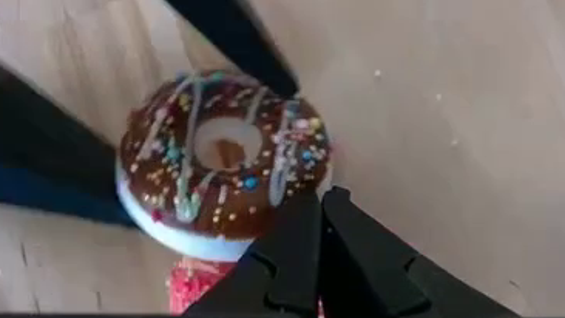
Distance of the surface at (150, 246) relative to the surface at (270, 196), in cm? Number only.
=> 4.7
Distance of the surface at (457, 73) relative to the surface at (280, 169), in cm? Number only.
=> 5.5
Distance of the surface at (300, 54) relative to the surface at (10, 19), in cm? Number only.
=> 9.3
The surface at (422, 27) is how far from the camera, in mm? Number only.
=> 130
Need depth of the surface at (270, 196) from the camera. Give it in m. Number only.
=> 0.106
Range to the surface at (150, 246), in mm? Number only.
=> 136
